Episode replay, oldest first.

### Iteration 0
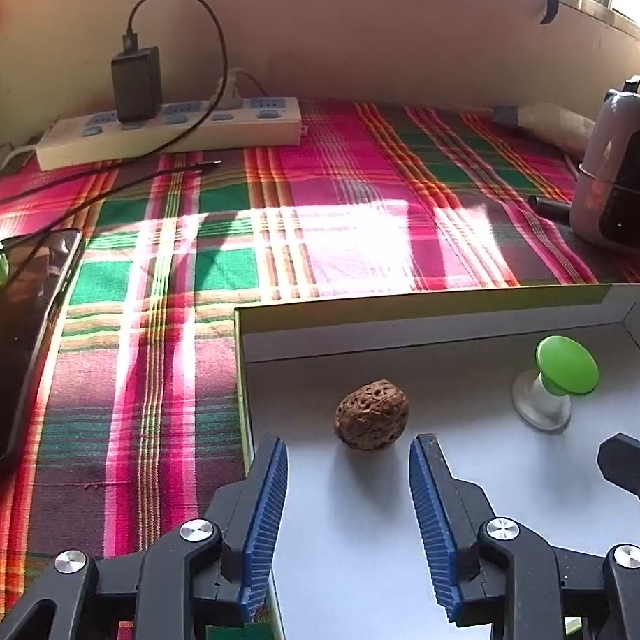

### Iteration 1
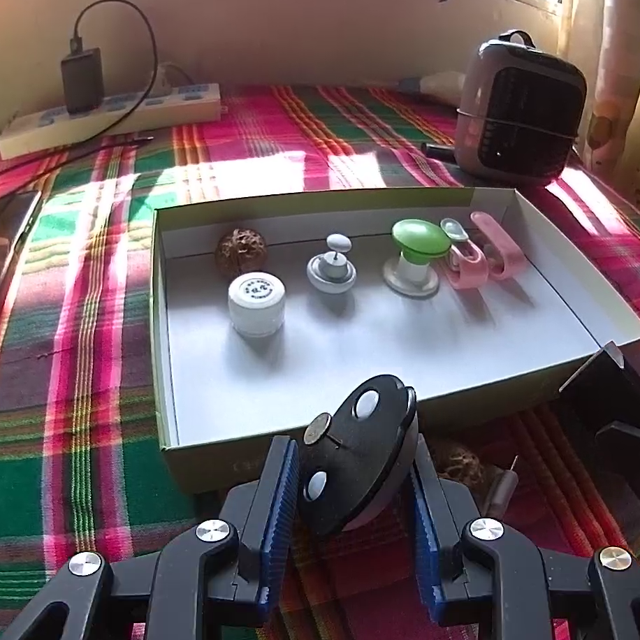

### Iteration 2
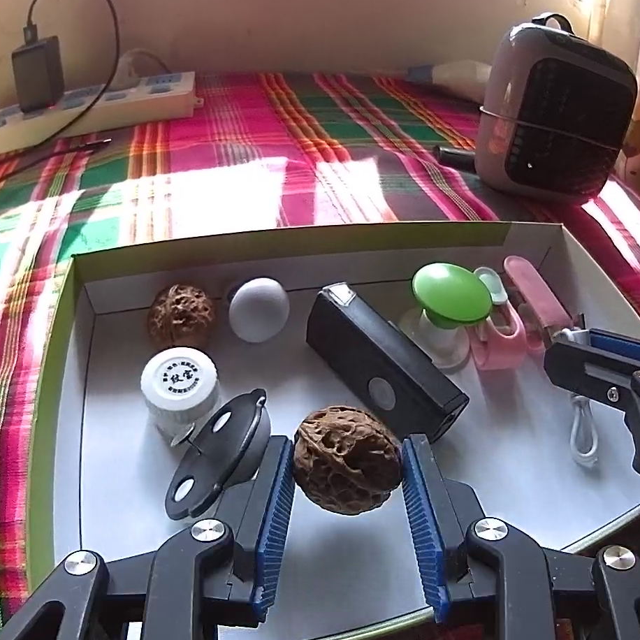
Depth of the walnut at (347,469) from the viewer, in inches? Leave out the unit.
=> 4.1
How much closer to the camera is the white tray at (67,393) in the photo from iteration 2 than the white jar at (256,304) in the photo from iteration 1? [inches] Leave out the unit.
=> 2.5
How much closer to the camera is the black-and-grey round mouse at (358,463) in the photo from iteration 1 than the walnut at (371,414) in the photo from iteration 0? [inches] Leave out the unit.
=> 2.0
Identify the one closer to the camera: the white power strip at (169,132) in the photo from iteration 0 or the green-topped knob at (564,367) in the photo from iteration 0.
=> green-topped knob
